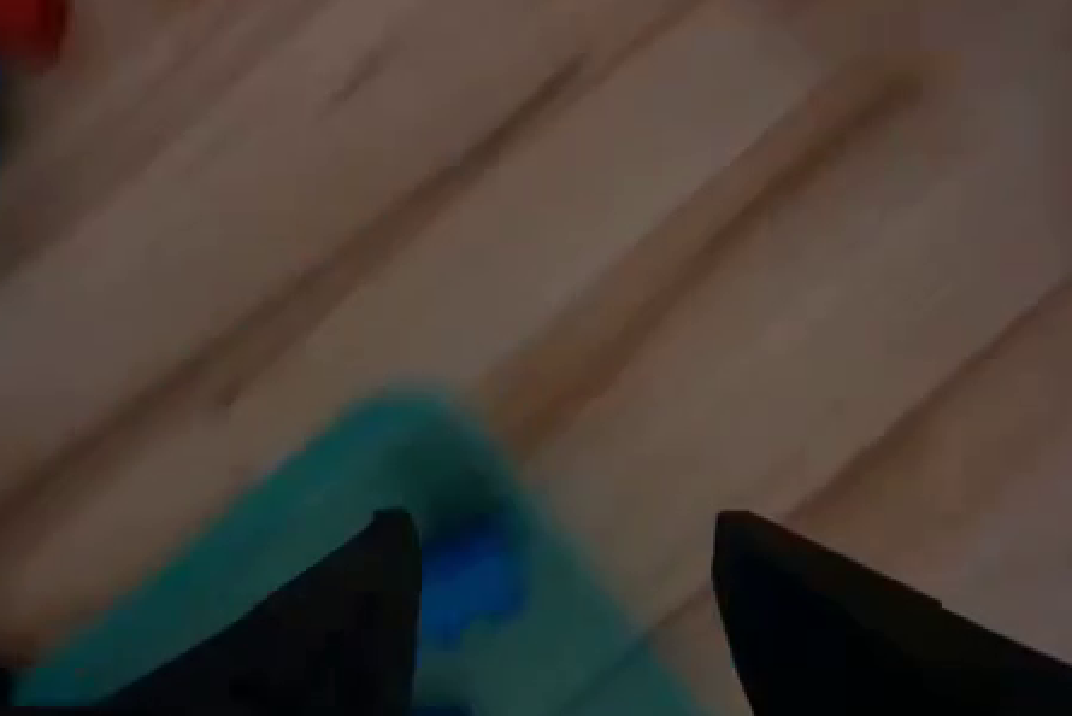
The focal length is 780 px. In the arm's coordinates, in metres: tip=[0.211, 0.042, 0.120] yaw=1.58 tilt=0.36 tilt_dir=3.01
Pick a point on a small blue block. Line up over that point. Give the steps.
Small blue block: pixel (475, 574)
Going straight down, the gripper lands at: (518, 481)
Offset right in the image ≈ -0.014 m
Offset up in the image ≈ -0.024 m
Image right, in the arm's axes = (cos(yaw), sin(yaw)) = (cos(1.58), sin(1.58)) = (-0.009, 1.000)
Image up, in the arm's axes = (-sin(yaw), cos(yaw)) = (-1.000, -0.009)
Move = offset right × image right + offset up × image up = -0.014 × (-0.009, 1.000) + (-0.024) × (-1.000, -0.009) = (0.024, -0.014) m
Goal = tip + move = (0.211, 0.042) + (0.024, -0.014) = (0.235, 0.028) m
Length of the move = √(0.024² + (-0.014)²) = 0.028 m
Already lined up (within 0.02 m)? 0.028 ≥ 0.02, so no
